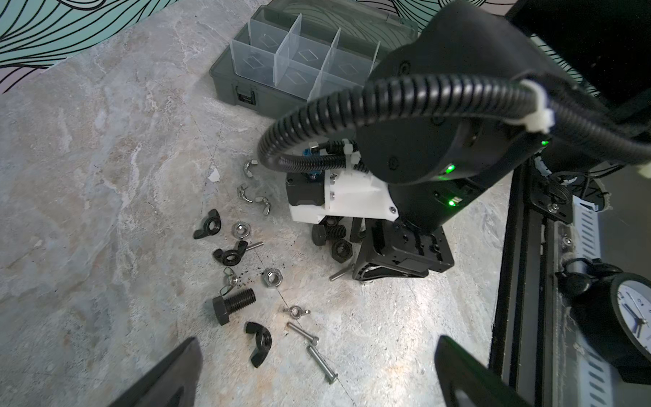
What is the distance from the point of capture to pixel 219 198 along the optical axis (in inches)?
12.28

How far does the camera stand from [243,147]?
0.35 m

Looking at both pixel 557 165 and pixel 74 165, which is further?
pixel 557 165

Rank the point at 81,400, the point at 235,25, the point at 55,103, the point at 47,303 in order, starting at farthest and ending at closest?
the point at 235,25
the point at 55,103
the point at 47,303
the point at 81,400

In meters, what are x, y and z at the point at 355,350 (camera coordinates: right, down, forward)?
(0.031, 0.147, 0.261)

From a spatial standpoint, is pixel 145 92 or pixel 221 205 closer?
pixel 221 205

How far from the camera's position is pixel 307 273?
289 millimetres

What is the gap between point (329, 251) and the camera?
30.6cm

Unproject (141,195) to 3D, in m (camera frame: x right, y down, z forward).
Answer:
(-0.228, -0.009, 0.296)

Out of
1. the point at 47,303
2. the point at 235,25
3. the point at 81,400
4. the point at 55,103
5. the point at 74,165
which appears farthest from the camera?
the point at 235,25

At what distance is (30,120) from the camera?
1.028 feet

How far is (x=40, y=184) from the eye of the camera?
0.28 metres

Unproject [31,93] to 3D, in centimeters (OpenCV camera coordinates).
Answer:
(-41.4, -14.6, 33.2)

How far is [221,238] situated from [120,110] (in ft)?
0.80

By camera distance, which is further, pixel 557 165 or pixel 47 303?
pixel 557 165

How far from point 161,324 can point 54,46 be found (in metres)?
0.45

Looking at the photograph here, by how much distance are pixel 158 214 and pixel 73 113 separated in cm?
20.3

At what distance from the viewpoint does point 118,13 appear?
0.43 meters

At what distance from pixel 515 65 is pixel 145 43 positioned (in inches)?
21.47

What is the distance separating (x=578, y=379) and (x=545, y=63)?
1.226ft

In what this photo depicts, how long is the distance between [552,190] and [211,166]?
52.6 centimetres

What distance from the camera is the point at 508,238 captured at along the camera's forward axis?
369mm

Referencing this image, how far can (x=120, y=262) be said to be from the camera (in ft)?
0.85
